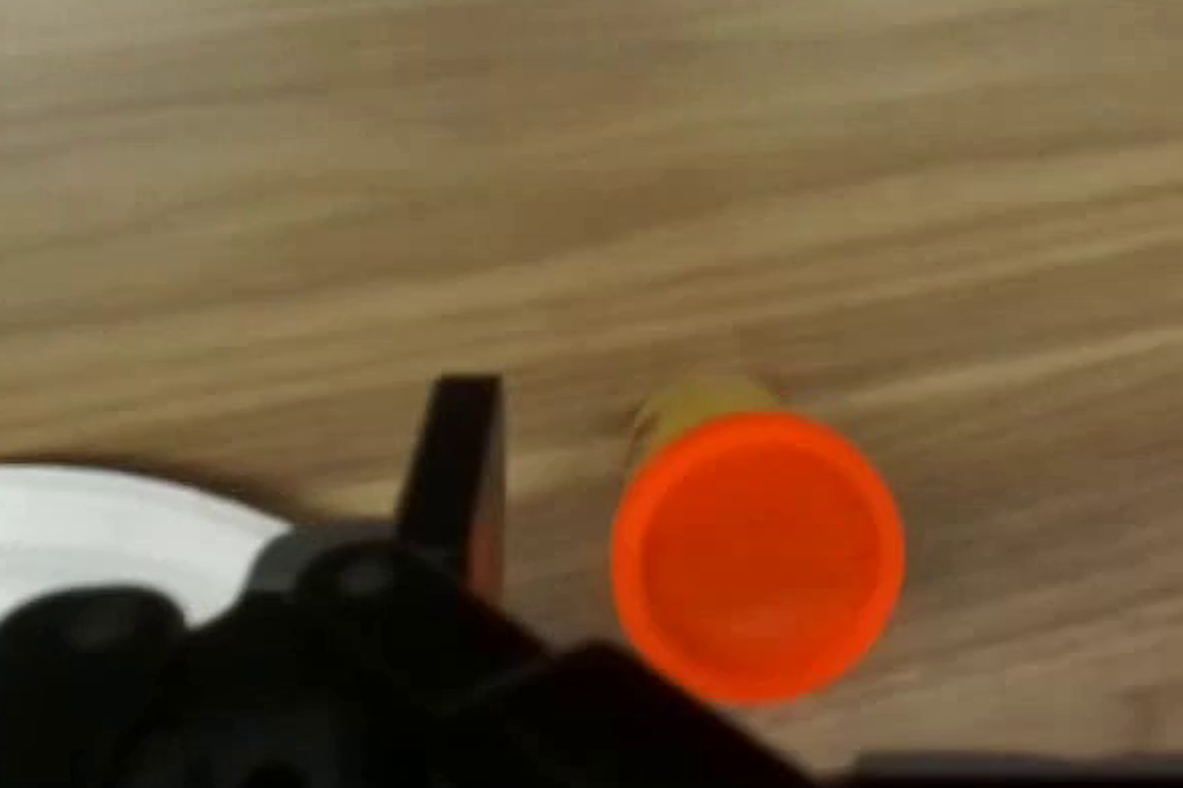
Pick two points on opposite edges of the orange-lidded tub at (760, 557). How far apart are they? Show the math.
Real size ~ 5.1 cm
Edges: (616, 515), (903, 581)
Apparent size = sqrt((903 - 616)**2 + (581 - 515)**2) = 294 px
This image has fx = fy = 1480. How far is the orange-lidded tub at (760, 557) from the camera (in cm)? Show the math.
Depth = focal length * real size / apparent size = 1480 * 5.1 / 294 = 25.7 cm
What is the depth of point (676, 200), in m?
0.298
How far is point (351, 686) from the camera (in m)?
0.105
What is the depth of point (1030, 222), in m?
0.305
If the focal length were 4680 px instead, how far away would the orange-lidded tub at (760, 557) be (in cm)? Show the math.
Depth = focal length * real size / apparent size = 4680 * 5.1 / 294 = 81.2 cm
